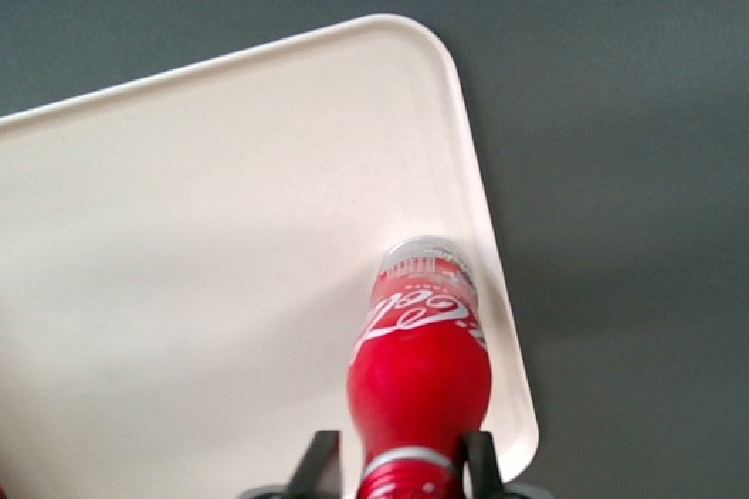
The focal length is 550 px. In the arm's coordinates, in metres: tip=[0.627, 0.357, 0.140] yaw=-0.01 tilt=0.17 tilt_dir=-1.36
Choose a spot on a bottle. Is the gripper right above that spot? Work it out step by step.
Bottle: at (417, 374)
Going straight down, the gripper lands at: (394, 460)
Gap right in the image ≈ 0.007 m
Gap up in the image ≈ 0.022 m
Image right, in the arm's axes = (cos(yaw), sin(yaw)) = (cos(-0.01), sin(-0.01)) = (1.000, -0.010)
Image up, in the arm's axes = (-sin(yaw), cos(yaw)) = (0.010, 1.000)
Move = gap right × image right + gap up × image up = 0.007 × (1.000, -0.010) + 0.022 × (0.010, 1.000) = (0.007, 0.022) m
Goal = tip + move = (0.627, 0.357) + (0.007, 0.022) = (0.634, 0.379) m
Distance to move = √(0.007² + 0.022²) = 0.023 m
Lined up (within 0.02 m)? 0.023 ≥ 0.02, so no
